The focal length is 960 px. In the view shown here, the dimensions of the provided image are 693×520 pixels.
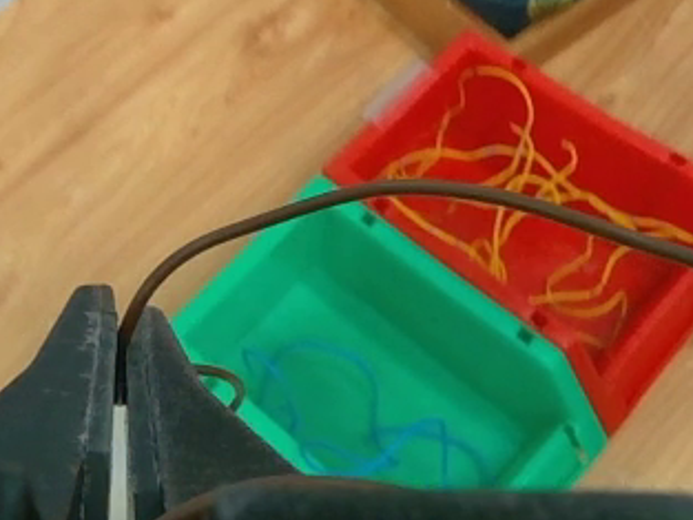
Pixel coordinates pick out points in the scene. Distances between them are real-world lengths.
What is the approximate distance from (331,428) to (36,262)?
0.632 feet

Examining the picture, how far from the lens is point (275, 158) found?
58.0 cm

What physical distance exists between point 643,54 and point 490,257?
0.681 feet

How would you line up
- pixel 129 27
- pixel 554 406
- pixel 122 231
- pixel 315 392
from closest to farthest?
1. pixel 554 406
2. pixel 315 392
3. pixel 122 231
4. pixel 129 27

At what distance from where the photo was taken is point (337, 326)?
0.536 meters

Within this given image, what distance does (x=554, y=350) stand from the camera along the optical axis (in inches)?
17.99

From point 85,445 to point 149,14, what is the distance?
573 millimetres

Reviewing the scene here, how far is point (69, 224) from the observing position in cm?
55.2

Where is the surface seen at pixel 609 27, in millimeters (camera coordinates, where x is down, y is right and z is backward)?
(-145, 158, -632)

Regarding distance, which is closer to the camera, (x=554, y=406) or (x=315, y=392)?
(x=554, y=406)

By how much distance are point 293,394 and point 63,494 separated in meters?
0.447

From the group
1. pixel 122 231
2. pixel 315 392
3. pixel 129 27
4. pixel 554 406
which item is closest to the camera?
pixel 554 406

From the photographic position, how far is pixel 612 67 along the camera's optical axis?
2.035 ft

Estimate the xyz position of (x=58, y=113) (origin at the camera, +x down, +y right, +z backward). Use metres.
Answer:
(-0.092, -0.181, -0.583)

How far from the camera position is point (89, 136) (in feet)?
1.898

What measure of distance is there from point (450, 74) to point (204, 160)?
0.154 metres

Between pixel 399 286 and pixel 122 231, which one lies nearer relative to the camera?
pixel 399 286

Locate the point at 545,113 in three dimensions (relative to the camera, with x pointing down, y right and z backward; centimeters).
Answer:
(-7.6, 9.9, -52.2)

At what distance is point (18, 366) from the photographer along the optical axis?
51.4 centimetres

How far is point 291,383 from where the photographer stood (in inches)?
20.49

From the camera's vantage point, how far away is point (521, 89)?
521 millimetres

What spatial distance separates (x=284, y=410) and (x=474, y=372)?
9.8 cm
